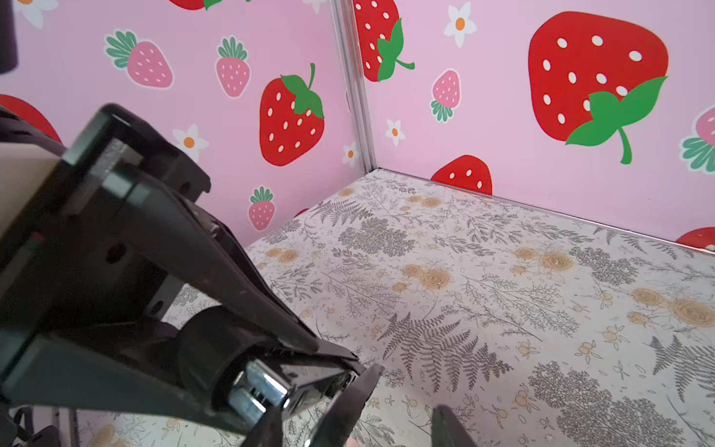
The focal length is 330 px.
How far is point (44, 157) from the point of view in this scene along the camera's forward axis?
109 millimetres

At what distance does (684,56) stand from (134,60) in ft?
2.53

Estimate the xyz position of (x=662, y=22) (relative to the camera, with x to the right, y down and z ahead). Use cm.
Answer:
(37.0, -22.7, 40.7)

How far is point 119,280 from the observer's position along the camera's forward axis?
0.12m

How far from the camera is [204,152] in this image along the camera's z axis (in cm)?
64.6

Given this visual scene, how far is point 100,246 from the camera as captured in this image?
0.10 metres

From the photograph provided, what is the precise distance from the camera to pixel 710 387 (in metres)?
0.30

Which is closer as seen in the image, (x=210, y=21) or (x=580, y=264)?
(x=580, y=264)

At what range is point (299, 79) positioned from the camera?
29.25 inches

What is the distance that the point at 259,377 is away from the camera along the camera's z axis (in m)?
0.11

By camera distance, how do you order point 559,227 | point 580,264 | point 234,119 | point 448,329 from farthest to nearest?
point 234,119 → point 559,227 → point 580,264 → point 448,329

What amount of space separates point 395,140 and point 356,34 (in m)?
0.24

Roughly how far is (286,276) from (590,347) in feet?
1.44

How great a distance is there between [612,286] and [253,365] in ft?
1.57

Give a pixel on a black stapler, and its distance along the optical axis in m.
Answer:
(219, 355), 0.104 m

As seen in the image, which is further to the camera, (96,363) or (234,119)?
(234,119)

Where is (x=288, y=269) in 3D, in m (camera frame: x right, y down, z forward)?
(-0.124, 0.078, 0.587)

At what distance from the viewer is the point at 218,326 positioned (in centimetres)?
11.0
